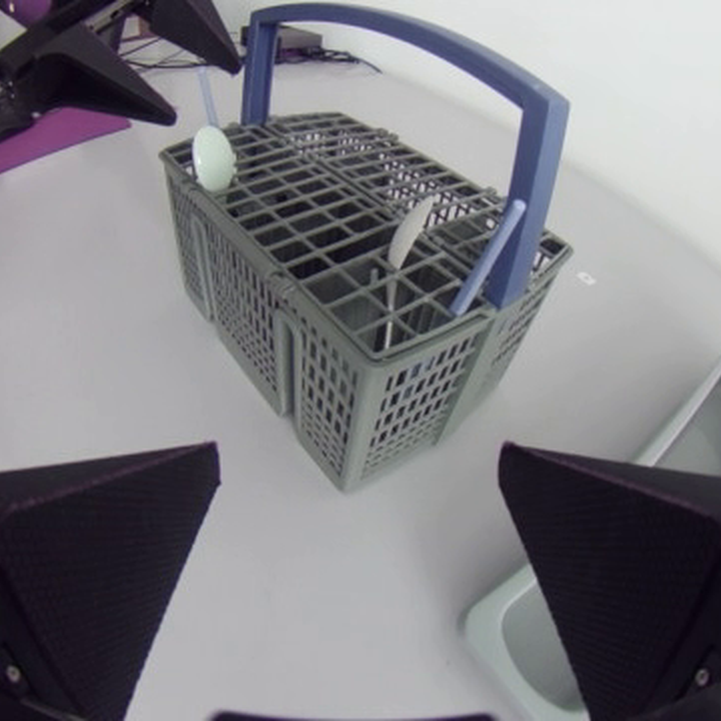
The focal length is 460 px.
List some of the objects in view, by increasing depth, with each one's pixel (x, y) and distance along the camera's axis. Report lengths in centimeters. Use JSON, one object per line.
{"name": "white plastic spoon", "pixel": [405, 235], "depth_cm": 18.3}
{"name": "white plastic spoon", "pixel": [213, 153], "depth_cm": 21.5}

